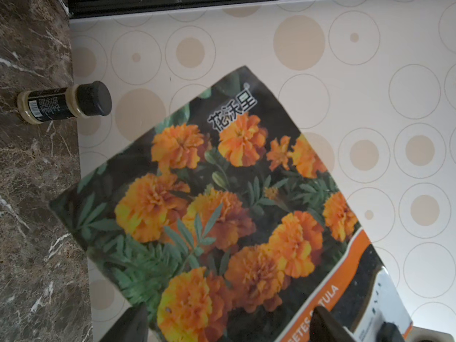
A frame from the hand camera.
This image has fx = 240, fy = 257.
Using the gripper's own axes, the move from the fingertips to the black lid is 6 inches to the left, 2 inches up and 10 inches forward.
